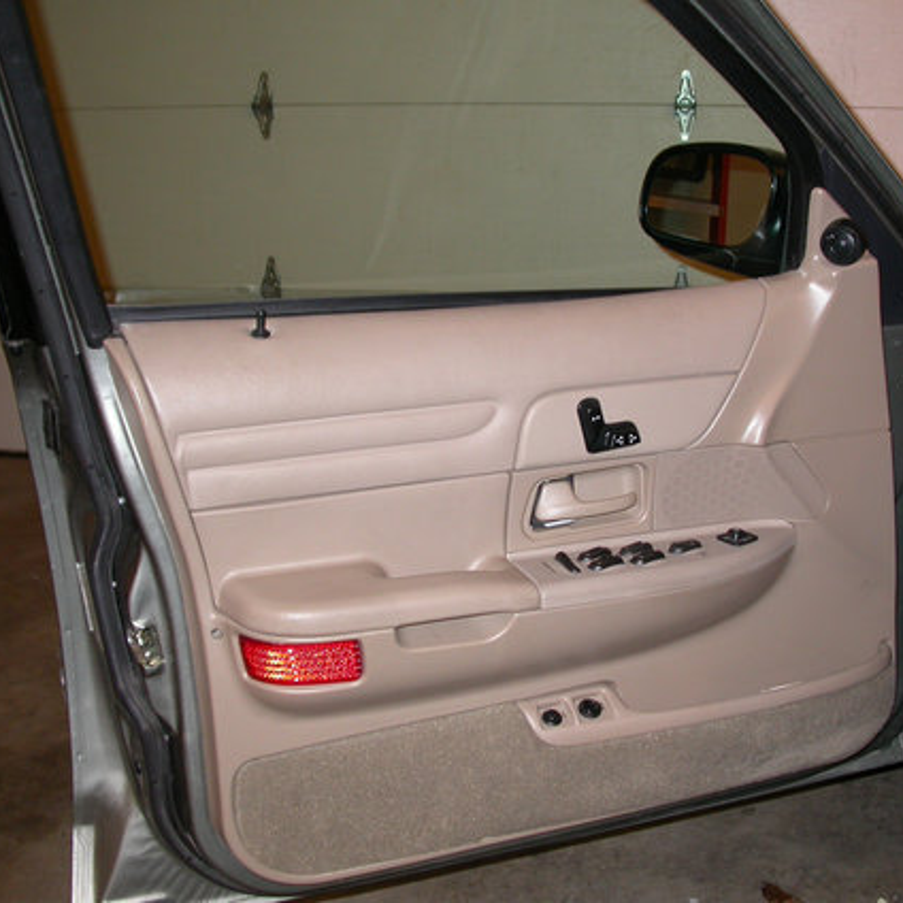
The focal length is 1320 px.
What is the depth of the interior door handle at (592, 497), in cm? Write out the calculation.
Opposite edges: (531, 506), (641, 484)
True span ≈ 13.4 cm
Span in pixels = √((641 − 531)² + (506 − 484)²) = 112 px
Depth = focal length × true span ÷ span in pixels = 1320 × 13.4 ÷ 112 = 157.9 cm
